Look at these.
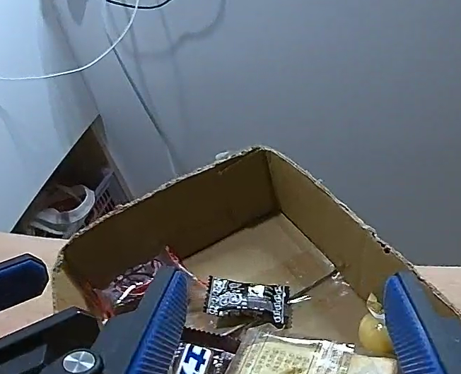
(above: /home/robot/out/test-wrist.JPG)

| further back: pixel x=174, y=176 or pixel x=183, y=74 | pixel x=174, y=176 |
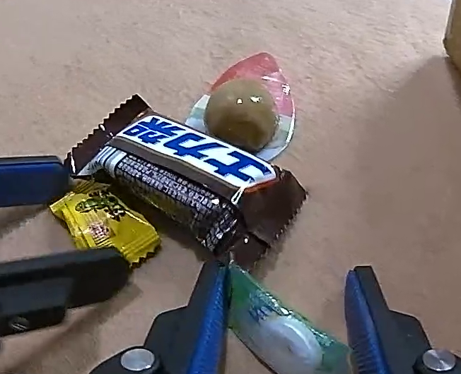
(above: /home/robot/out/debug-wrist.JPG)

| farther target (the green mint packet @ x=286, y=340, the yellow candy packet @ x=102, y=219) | yellow candy packet |
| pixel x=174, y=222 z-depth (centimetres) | 14 |
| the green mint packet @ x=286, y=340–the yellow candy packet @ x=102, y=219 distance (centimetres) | 7 |
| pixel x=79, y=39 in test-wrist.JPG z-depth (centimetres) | 70 |
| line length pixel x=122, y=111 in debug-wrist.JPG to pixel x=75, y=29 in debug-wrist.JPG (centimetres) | 10 |
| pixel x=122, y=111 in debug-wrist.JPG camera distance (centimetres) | 15 |
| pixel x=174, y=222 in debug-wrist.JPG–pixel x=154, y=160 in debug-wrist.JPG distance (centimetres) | 2 |
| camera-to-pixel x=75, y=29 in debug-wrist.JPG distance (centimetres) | 22 |
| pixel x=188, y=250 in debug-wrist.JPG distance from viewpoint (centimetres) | 14 |
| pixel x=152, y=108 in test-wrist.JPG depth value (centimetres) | 76 |
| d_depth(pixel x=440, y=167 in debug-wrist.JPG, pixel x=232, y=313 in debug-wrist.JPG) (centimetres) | 2 |
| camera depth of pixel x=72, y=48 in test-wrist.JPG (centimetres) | 72 |
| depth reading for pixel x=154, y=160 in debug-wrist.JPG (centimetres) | 14 |
